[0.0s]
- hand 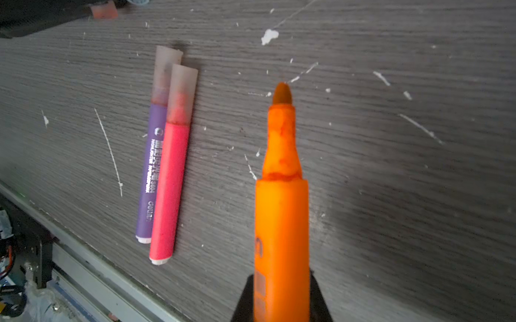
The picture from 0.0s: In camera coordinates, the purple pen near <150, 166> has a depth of 18.0cm.
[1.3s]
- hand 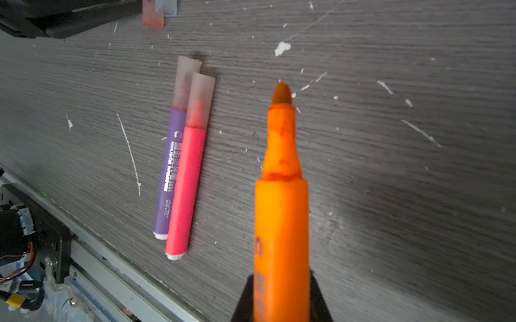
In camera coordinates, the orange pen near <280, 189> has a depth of 6.2cm.
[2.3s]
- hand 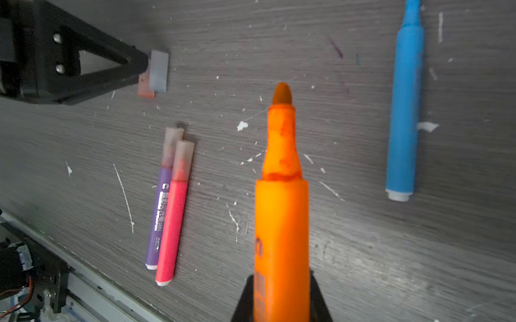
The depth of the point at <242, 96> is 21.3cm.
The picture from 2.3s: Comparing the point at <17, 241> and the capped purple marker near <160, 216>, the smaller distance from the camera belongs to the capped purple marker near <160, 216>.
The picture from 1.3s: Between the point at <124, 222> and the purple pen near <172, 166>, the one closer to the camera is the purple pen near <172, 166>.
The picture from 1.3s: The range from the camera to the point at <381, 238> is 12.6cm.
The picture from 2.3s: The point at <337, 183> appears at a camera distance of 17.4cm.
